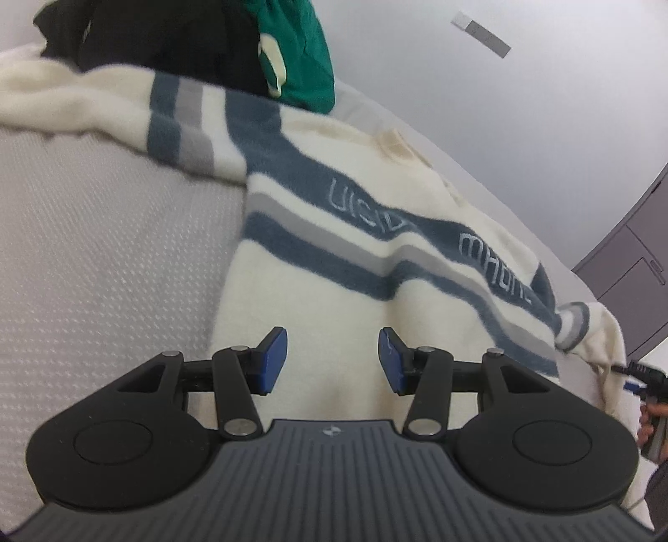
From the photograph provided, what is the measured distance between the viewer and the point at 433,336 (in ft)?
0.718

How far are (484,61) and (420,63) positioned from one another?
0.371m

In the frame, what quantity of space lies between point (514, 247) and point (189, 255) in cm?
52.3

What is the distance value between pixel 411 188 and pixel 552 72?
1.675m

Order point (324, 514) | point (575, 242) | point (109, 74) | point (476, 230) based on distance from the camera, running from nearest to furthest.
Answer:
1. point (324, 514)
2. point (109, 74)
3. point (476, 230)
4. point (575, 242)

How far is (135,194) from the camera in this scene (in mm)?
213

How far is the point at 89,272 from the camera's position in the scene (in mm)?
154

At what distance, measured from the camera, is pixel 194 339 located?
171 mm

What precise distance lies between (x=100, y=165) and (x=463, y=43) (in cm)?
180.2

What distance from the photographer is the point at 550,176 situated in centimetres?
149.9

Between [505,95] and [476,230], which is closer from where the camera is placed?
[476,230]

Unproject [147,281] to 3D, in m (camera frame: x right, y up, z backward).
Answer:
(-0.123, -0.007, -0.176)

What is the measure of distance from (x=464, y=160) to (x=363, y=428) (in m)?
1.877

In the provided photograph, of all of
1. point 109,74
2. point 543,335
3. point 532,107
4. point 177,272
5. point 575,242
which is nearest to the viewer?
point 177,272

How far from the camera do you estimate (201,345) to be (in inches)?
6.75

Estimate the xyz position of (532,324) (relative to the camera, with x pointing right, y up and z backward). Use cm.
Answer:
(26.2, -7.2, -34.7)

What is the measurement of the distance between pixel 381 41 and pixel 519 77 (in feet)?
2.645

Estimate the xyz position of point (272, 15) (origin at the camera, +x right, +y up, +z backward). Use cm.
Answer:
(-9.2, 37.2, -32.9)

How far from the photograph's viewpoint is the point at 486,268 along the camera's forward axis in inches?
13.85

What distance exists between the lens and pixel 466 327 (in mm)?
250

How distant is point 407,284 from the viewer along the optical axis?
0.836 feet

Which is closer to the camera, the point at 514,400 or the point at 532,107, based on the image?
the point at 514,400

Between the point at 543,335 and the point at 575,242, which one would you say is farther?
the point at 575,242
